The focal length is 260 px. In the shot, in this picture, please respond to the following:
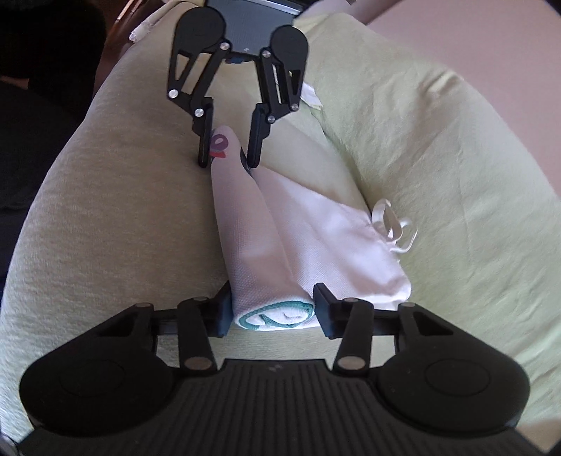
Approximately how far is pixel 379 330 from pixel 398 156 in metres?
0.560

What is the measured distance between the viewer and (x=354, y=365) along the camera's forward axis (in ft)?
0.181

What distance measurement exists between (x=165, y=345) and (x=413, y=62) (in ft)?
2.819

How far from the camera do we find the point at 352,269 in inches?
10.29

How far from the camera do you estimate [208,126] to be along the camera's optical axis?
8.05 inches

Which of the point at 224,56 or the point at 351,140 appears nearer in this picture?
the point at 224,56

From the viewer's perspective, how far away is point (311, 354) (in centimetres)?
16.5

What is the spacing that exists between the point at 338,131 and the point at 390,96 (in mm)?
183

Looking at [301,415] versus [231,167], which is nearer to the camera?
[301,415]

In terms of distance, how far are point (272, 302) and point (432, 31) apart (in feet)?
4.990

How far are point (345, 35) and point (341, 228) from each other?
3.069 feet

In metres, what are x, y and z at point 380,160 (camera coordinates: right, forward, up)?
(0.259, 0.587, 0.150)

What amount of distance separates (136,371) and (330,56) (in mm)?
1021

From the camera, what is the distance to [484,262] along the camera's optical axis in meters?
0.354

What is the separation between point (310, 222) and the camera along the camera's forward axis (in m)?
0.260

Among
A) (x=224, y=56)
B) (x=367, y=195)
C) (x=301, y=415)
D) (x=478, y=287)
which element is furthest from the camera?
(x=367, y=195)

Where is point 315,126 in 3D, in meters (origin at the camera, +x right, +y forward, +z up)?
(0.116, 0.692, 0.269)

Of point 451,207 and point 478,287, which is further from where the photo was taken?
point 451,207

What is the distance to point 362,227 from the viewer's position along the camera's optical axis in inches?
13.69

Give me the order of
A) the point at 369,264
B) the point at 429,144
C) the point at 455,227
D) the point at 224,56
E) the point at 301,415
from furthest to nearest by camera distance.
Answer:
the point at 429,144 > the point at 455,227 > the point at 369,264 > the point at 224,56 > the point at 301,415

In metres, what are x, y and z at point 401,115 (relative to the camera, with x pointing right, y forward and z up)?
(0.327, 0.577, 0.274)

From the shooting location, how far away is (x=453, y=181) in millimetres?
436

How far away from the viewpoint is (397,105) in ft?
1.949
